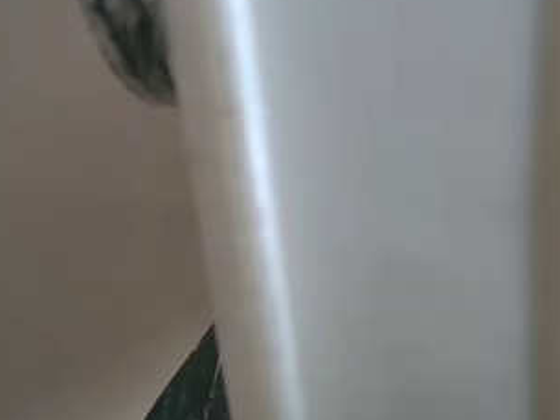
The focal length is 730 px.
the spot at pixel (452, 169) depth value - 5.2 centimetres
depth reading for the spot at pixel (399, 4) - 5.1 centimetres
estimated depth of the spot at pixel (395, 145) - 5.3 centimetres
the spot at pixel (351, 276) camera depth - 5.5 centimetres
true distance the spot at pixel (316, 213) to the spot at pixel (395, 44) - 1.4 centimetres
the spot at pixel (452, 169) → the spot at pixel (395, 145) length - 0.5 centimetres
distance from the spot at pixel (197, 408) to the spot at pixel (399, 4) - 4.2 centimetres
